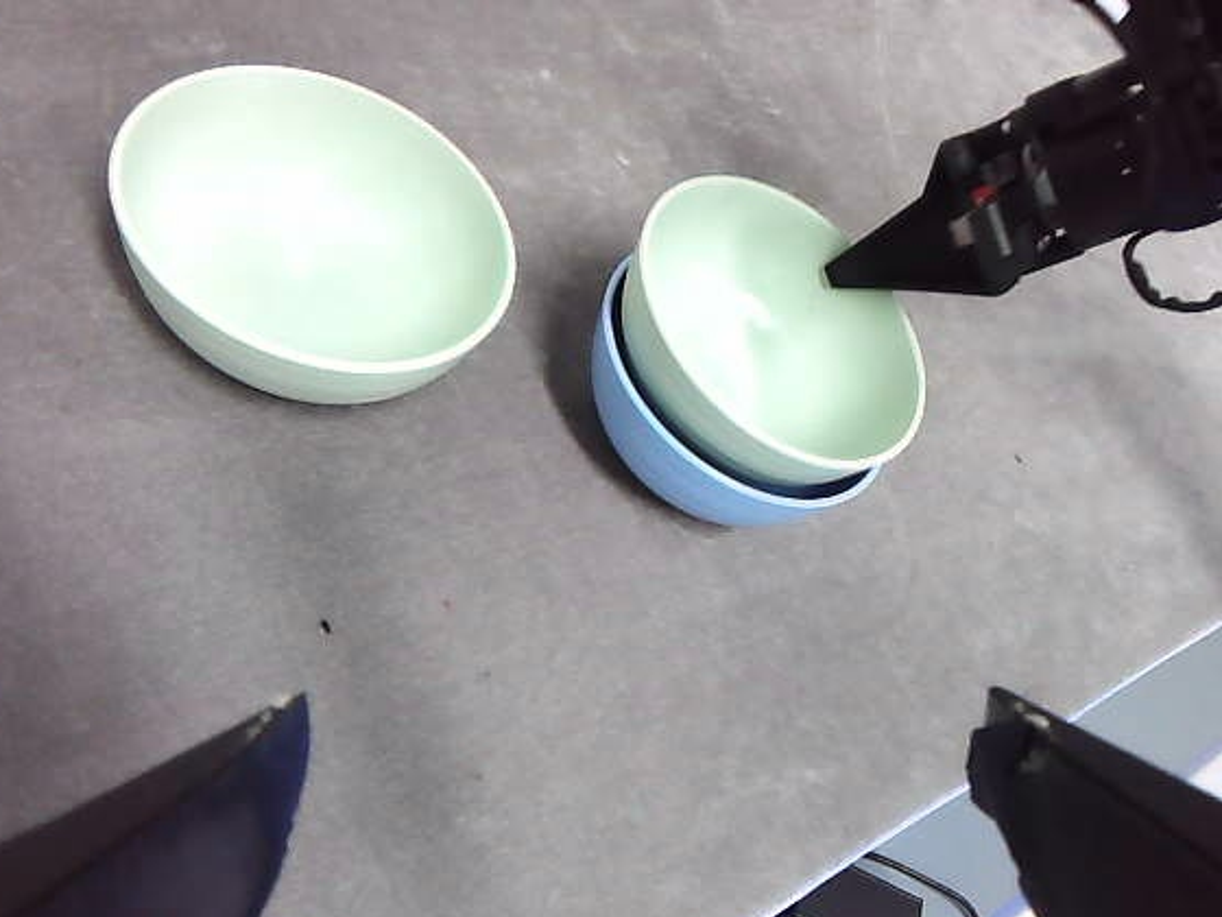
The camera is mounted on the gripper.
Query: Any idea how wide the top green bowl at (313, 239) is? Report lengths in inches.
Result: Around 5.4 in
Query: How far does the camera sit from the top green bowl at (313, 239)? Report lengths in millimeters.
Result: Around 400 mm
